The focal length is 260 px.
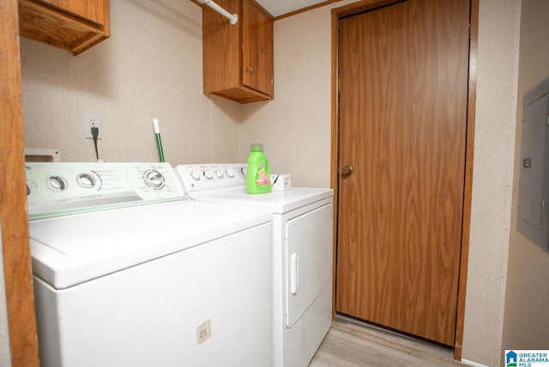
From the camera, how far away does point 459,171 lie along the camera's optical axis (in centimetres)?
155

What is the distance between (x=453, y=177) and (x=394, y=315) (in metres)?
1.01

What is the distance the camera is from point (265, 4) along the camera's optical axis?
189cm

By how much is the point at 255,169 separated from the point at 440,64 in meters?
1.31

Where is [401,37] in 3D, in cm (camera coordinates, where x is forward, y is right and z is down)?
(167, 83, -95)

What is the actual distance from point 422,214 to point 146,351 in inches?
65.5

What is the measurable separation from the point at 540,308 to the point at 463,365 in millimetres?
844

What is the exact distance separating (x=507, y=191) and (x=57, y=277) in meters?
1.91

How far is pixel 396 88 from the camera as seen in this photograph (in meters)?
1.71

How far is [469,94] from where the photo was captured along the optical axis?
147 cm

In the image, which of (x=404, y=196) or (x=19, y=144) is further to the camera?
(x=404, y=196)

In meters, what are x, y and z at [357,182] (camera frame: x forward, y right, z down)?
(1.87, 0.60, -0.01)

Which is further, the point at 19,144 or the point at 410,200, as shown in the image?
the point at 410,200

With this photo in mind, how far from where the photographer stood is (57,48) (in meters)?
1.16

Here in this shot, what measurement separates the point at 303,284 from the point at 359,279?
0.72 m

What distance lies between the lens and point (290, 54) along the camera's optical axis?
2.03 meters

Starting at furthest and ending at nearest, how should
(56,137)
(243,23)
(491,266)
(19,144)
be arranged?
(243,23)
(491,266)
(56,137)
(19,144)

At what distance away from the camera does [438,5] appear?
1.56m

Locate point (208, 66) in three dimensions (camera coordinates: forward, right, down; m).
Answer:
(1.82, -0.47, -0.83)

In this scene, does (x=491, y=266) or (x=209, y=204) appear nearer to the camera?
(x=209, y=204)

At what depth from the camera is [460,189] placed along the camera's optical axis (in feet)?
5.12

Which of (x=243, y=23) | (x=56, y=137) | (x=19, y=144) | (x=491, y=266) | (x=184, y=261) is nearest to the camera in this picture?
(x=19, y=144)

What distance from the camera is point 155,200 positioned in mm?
1213
